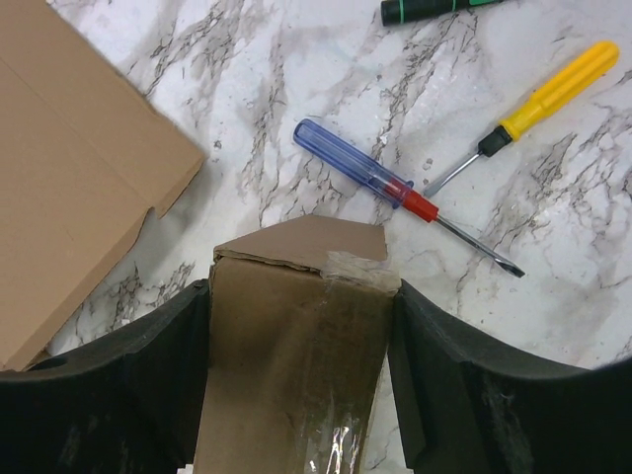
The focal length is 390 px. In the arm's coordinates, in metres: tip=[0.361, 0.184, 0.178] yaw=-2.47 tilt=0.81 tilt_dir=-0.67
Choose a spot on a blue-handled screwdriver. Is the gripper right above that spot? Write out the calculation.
Blue-handled screwdriver: at (365, 176)
Going straight down, the gripper lands at: (303, 290)
Error right in the image ≈ 0.007 m
Error up in the image ≈ 0.053 m
Image right, in the arm's axes = (cos(yaw), sin(yaw)) = (cos(-2.47), sin(-2.47)) = (-0.783, -0.622)
Image up, in the arm's axes = (-sin(yaw), cos(yaw)) = (0.622, -0.783)
Move = error right × image right + error up × image up = 0.007 × (-0.783, -0.622) + 0.053 × (0.622, -0.783) = (0.027, -0.046) m
New position = tip + move = (0.361, 0.184) + (0.027, -0.046) = (0.388, 0.138) m
Distance to move = √(0.027² + (-0.046)²) = 0.053 m
Lined up (within 0.02 m)? 0.053 ≥ 0.02, so no
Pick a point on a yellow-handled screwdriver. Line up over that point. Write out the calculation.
Yellow-handled screwdriver: at (553, 94)
Going straight down, the gripper lands at: (303, 290)
Error right in the image ≈ 0.131 m
Error up in the image ≈ 0.103 m
Image right, in the arm's axes = (cos(yaw), sin(yaw)) = (cos(-2.47), sin(-2.47)) = (-0.783, -0.622)
Image up, in the arm's axes = (-sin(yaw), cos(yaw)) = (0.622, -0.783)
Move = error right × image right + error up × image up = 0.131 × (-0.783, -0.622) + 0.103 × (0.622, -0.783) = (-0.039, -0.162) m
New position = tip + move = (0.361, 0.184) + (-0.039, -0.162) = (0.322, 0.022) m
Distance to move = √((-0.039)² + (-0.162)²) = 0.167 m
Lined up to begin with (within 0.02 m)? 0.167 ≥ 0.02, so no
